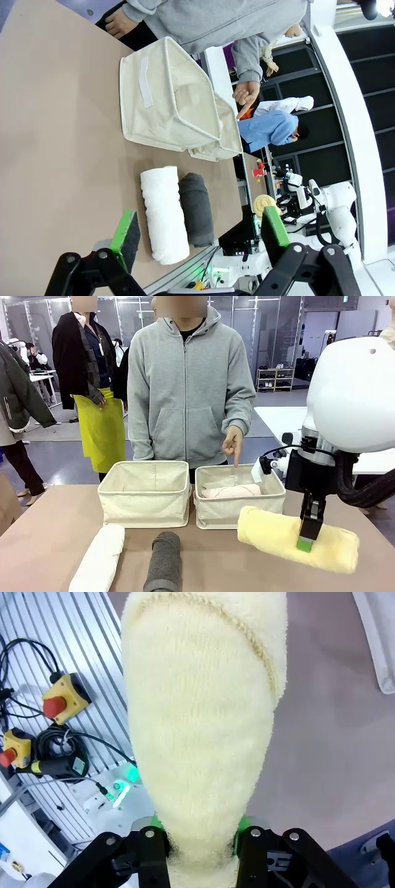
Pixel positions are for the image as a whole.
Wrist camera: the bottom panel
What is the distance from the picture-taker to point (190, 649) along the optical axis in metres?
0.08

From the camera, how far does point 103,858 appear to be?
9.5 centimetres

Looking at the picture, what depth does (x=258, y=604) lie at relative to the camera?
0.264 ft

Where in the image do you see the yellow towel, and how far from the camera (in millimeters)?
(207, 714), 89 millimeters

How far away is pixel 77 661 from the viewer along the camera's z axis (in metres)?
0.46

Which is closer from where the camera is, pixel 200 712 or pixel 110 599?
pixel 200 712

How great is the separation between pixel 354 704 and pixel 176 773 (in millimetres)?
327

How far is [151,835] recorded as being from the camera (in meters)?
0.11

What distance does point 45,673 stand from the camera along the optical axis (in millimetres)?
470

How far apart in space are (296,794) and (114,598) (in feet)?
1.31

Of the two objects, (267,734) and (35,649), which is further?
(35,649)

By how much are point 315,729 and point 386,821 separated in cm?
29.8

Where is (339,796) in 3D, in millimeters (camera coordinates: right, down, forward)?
(247, 98, 372)

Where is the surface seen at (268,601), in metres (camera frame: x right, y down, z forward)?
(0.027, -0.054, 0.083)

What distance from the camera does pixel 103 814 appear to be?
1.639 ft

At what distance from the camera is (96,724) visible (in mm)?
512

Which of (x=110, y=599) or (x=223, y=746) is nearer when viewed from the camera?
(x=223, y=746)

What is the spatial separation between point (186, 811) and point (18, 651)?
596 millimetres
